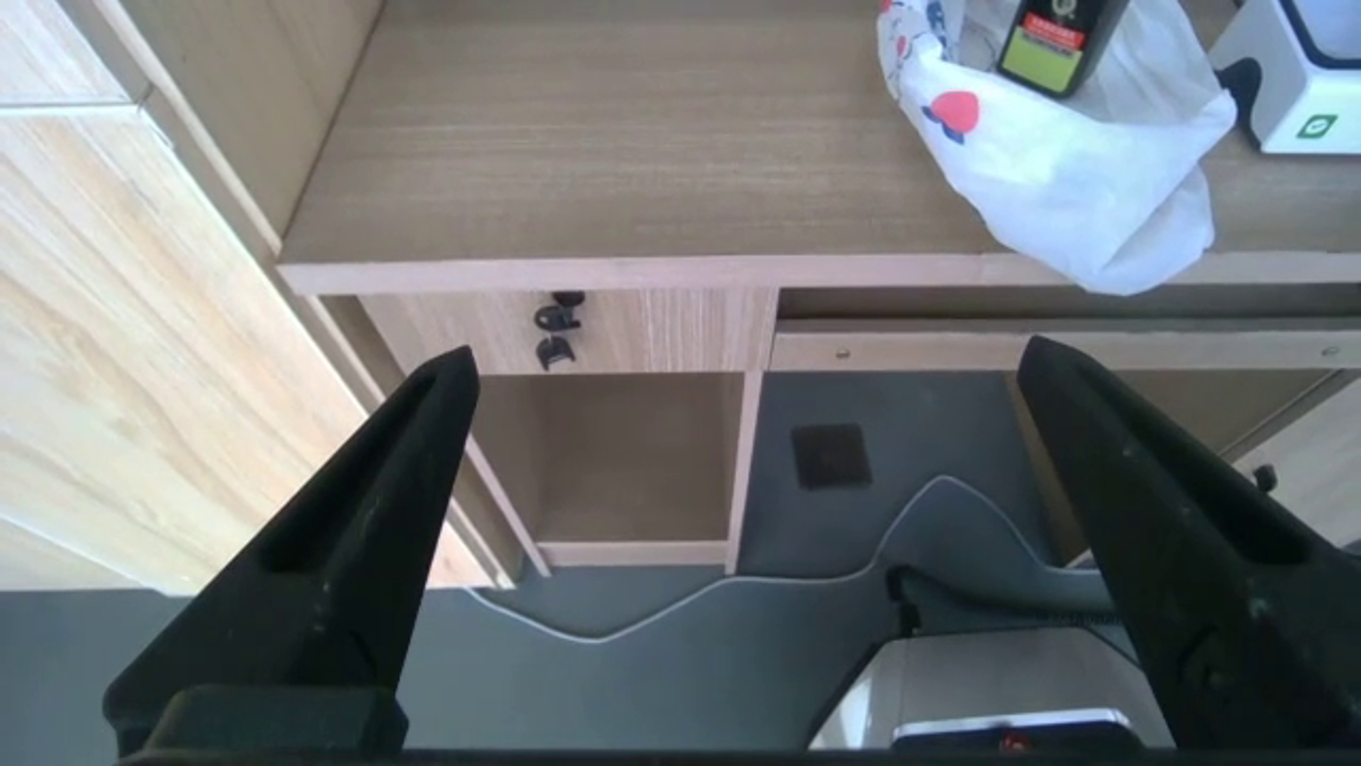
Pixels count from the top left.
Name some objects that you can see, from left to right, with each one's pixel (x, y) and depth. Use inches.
wooden cabinet: [166, 392], 21.9 in
wooden cabinet: [615, 469], 39.9 in
wooden cabinet: [639, 330], 20.3 in
black bottle: [1051, 47], 19.4 in
white plastic bag: [1104, 186], 14.8 in
wooden cabinet: [1249, 418], 27.1 in
white plastic device: [1291, 69], 17.9 in
wooden cabinet: [1313, 447], 28.5 in

